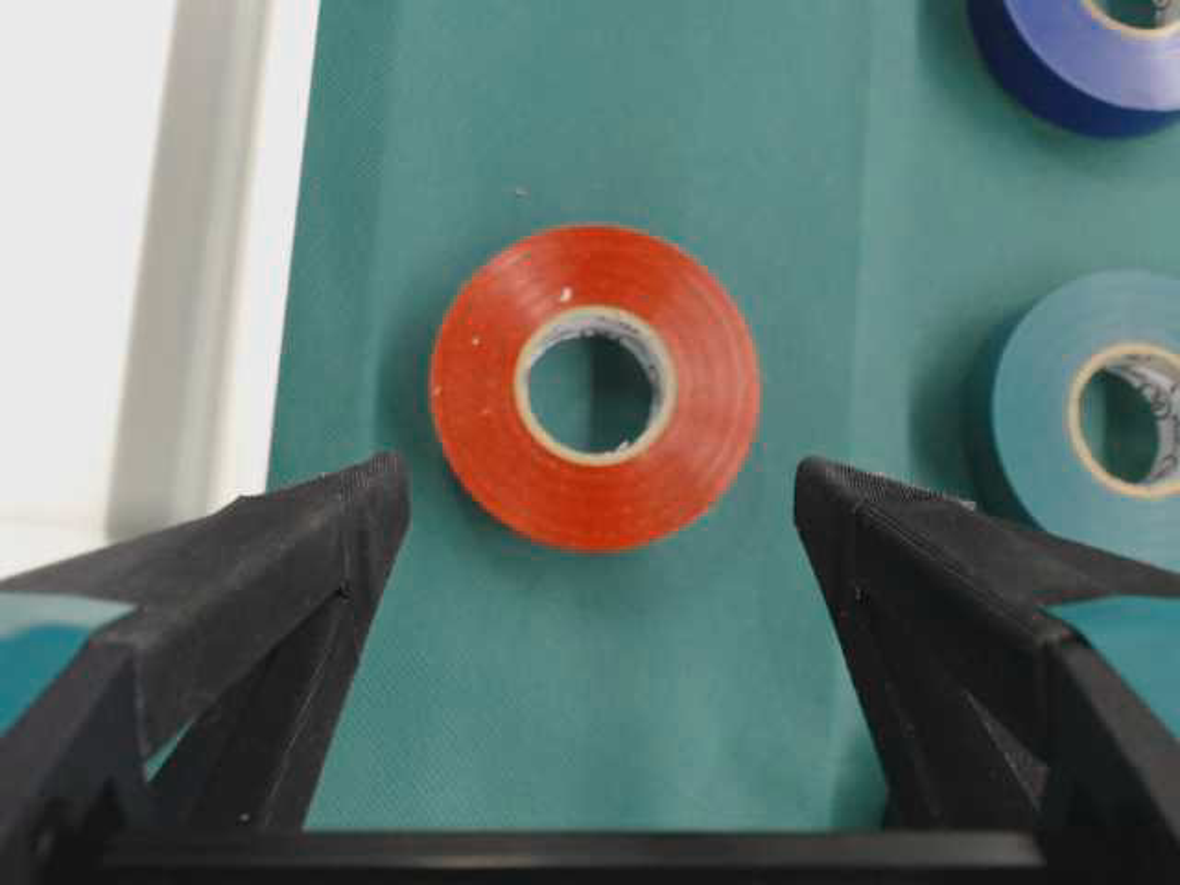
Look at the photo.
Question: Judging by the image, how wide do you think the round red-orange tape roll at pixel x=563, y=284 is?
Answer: roughly 0.074 m

